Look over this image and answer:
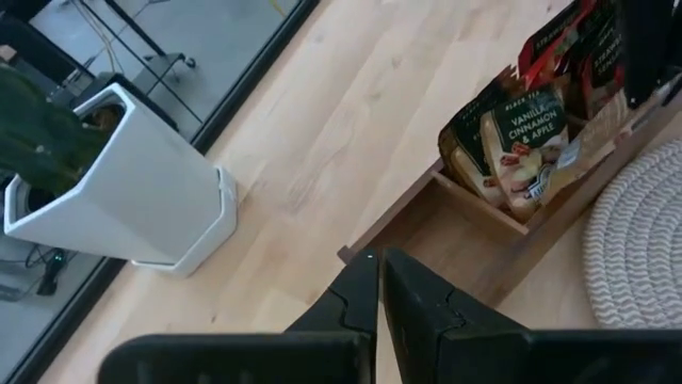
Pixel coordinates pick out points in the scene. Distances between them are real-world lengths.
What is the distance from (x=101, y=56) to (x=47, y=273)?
5.542 ft

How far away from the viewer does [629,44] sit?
130 millimetres

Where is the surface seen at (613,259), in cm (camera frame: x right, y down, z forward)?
(15.5, 3.7, 19.7)

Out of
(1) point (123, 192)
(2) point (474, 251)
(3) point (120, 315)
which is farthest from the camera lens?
(3) point (120, 315)

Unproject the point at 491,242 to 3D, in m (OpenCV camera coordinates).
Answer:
(0.099, 0.032, 0.230)

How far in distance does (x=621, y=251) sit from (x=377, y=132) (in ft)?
0.70

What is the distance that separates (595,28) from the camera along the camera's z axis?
186mm

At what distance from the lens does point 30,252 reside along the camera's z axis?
2.41 metres

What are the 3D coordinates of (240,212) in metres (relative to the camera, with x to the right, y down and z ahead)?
(-0.108, 0.018, 0.361)

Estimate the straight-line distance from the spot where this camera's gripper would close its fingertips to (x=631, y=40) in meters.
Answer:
0.13

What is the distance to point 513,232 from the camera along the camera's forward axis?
194mm

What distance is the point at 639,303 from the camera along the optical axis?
18.2 centimetres

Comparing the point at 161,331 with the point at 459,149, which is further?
the point at 161,331

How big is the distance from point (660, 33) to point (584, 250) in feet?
0.42

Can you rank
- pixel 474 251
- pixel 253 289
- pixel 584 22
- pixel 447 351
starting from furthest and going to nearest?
pixel 253 289, pixel 474 251, pixel 584 22, pixel 447 351

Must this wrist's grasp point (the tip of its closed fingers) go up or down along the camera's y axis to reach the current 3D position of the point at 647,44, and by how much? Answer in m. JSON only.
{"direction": "up", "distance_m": 0.076}

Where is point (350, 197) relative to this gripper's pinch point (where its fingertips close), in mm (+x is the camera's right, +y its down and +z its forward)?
(-4, -17, 200)

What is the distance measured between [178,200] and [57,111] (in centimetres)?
10.5

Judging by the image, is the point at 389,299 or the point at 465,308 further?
the point at 389,299

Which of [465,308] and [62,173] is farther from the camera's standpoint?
[62,173]

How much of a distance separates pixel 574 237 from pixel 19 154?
0.37m

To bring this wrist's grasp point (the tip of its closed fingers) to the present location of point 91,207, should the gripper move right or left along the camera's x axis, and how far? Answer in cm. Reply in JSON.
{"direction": "left", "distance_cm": 18.8}

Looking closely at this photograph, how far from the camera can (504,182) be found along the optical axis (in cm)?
19.2

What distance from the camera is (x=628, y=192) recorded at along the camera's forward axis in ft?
0.70

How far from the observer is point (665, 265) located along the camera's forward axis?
0.610 feet

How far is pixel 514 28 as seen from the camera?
336mm

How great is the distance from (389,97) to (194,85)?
274.7cm
